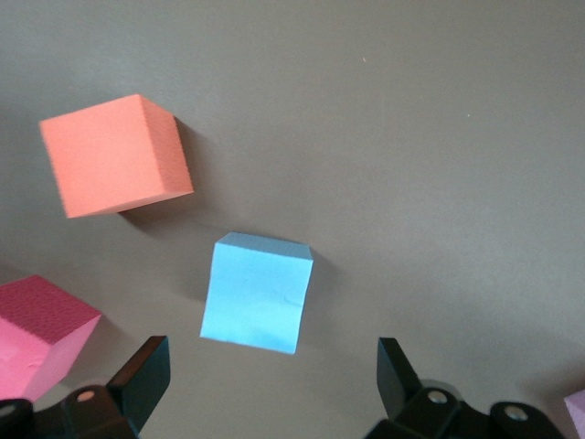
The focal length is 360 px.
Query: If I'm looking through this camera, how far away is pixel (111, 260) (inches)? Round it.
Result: 11
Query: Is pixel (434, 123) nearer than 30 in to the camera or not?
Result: yes
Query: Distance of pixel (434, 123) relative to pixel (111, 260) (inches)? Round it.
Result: 11
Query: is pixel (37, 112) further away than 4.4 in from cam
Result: yes
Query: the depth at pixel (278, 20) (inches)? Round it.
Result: 10
